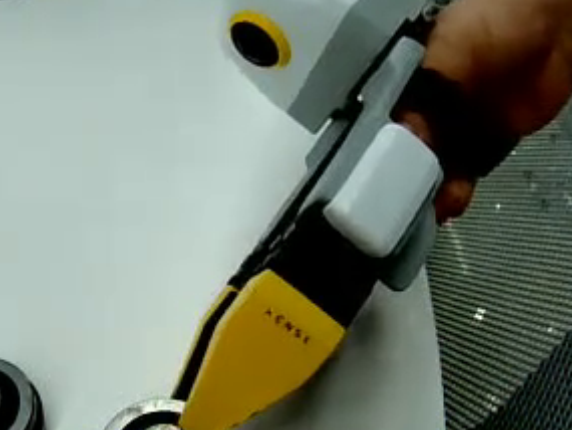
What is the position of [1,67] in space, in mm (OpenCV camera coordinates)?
(-321, -185, 399)

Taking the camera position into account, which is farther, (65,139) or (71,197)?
(65,139)

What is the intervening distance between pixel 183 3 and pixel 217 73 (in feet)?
1.591

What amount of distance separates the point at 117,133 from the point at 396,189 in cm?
24.5

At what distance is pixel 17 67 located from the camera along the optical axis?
401 millimetres

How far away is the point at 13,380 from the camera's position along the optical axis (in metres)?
0.114

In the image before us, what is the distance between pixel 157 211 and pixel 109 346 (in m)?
0.094

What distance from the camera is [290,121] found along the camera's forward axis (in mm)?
360

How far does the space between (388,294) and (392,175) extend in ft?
0.387

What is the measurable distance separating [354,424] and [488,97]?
0.134 metres

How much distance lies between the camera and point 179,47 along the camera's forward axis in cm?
50.3

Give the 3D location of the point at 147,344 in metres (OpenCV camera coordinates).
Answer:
(-0.055, 0.053, 0.161)

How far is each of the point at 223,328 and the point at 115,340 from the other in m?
0.076

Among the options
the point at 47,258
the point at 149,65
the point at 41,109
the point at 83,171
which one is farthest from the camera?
the point at 149,65

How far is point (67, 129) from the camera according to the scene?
0.292m

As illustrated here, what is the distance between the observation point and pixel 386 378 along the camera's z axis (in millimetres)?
173

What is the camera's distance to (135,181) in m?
0.251

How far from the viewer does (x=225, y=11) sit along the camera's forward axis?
15.4cm

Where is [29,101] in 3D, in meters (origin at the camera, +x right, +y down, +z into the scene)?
(-0.225, -0.109, 0.325)

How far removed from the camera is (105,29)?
556 mm

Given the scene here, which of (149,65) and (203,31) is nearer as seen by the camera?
(149,65)

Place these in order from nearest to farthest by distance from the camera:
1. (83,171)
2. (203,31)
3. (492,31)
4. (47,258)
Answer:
(492,31)
(47,258)
(83,171)
(203,31)

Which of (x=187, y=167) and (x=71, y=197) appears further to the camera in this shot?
(x=187, y=167)
